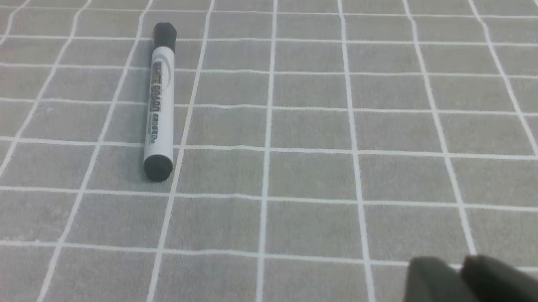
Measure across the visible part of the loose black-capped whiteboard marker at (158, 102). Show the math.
Real span ~ 1.4 cm
Edges: (149, 102), (173, 103)
Span in pixels = sqrt((173 - 149)**2 + (103 - 102)**2) = 24 px
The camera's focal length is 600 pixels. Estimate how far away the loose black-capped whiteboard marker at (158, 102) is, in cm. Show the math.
Distance = focal length * real span / span in pixels = 600 * 1.4 / 24 = 35.0 cm
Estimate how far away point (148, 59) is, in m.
0.407
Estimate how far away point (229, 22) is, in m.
0.443
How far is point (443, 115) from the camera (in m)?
0.354
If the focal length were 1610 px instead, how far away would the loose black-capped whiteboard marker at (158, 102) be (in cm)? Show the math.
Distance = focal length * real span / span in pixels = 1610 * 1.4 / 24 = 93.9 cm
